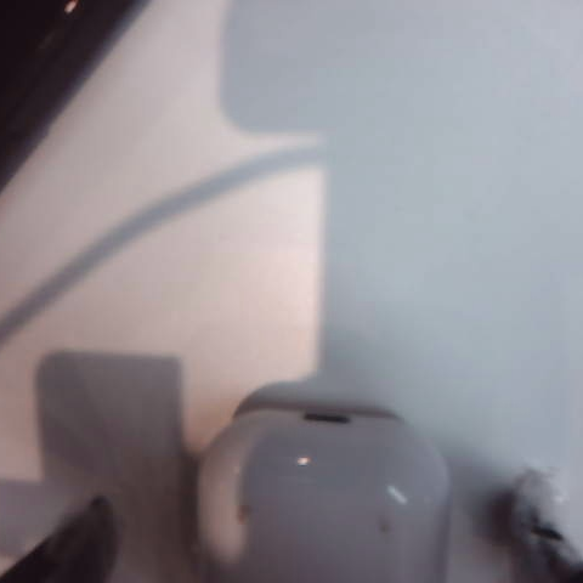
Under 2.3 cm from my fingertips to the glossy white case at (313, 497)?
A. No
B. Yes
B
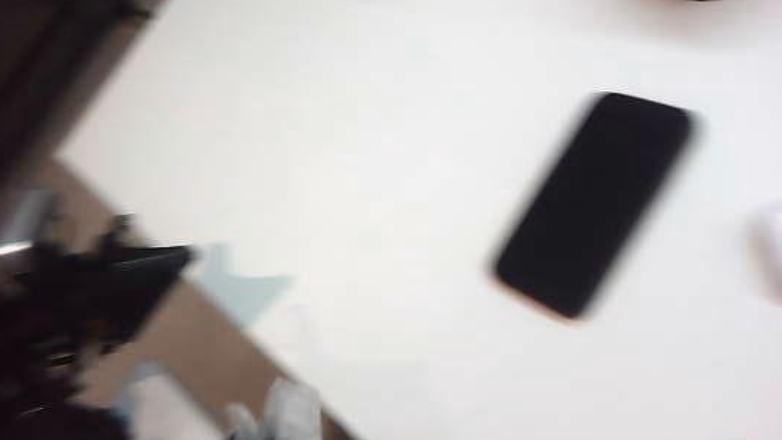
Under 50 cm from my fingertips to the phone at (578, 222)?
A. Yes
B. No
A
